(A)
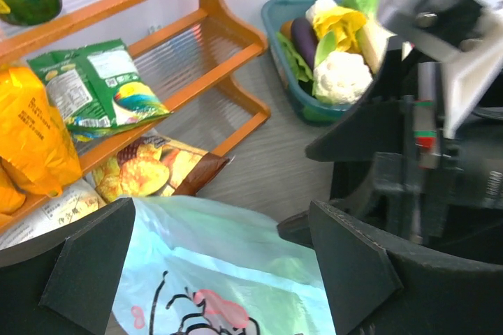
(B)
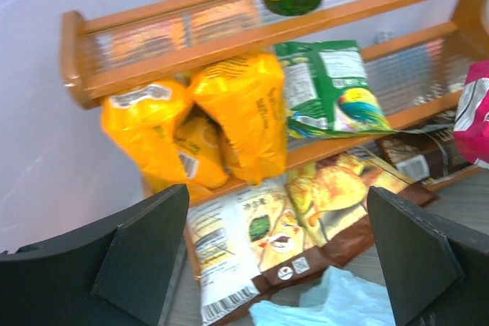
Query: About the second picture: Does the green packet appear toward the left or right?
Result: right
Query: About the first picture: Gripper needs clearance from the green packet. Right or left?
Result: right
